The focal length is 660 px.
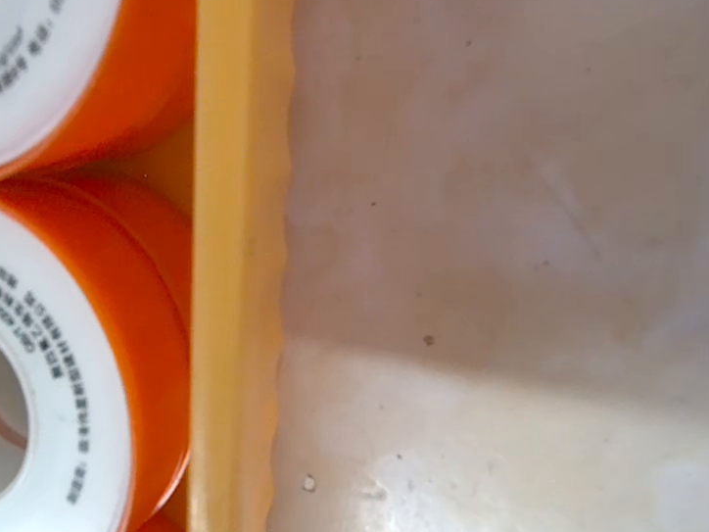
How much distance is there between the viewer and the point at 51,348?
95 mm

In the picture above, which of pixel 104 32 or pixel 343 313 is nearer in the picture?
pixel 104 32

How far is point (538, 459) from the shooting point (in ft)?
0.44

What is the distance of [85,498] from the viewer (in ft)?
0.32

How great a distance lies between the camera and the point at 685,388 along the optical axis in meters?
0.13

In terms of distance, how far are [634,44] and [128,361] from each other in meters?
0.09

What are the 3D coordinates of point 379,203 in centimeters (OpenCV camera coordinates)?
(0.3, -1.1, 13.2)

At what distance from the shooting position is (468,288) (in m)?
0.13

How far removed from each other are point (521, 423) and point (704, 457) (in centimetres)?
2.9

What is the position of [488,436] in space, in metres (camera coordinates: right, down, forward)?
(0.024, 0.031, 0.136)

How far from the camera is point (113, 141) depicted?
0.10 meters

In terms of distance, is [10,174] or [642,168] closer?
[10,174]

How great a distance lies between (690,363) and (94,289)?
0.10 m

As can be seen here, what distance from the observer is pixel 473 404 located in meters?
0.14

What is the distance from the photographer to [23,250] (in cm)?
9.3

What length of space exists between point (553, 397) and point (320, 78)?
0.07 metres

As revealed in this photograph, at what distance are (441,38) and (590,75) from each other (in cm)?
2.5

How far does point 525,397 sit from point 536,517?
2.3 cm

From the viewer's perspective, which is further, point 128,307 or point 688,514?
point 688,514

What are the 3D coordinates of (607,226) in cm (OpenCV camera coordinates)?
(4.1, -0.6, 12.7)

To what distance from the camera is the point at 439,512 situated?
0.14m
